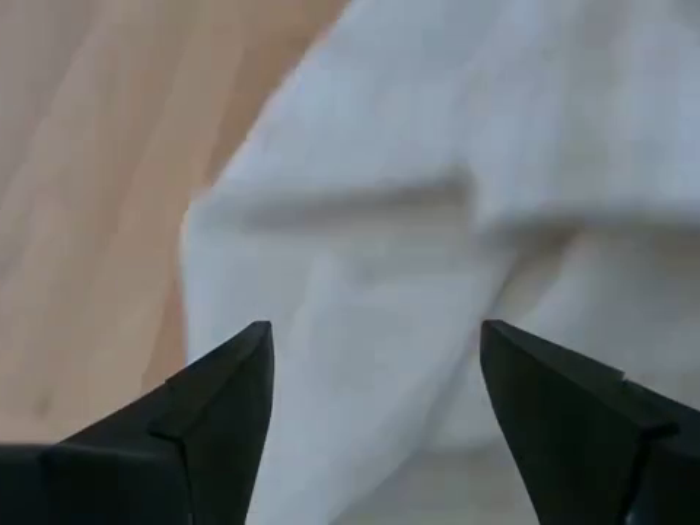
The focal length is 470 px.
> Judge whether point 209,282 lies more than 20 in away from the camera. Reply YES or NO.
NO
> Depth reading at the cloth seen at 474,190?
9.0 in
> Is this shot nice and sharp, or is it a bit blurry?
Rather blurry and soft
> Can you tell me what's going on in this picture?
Two black gripper fingers are open above a crumpled, whitish cloth lying on a light wooden surface.
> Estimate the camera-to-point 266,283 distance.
9.0 in
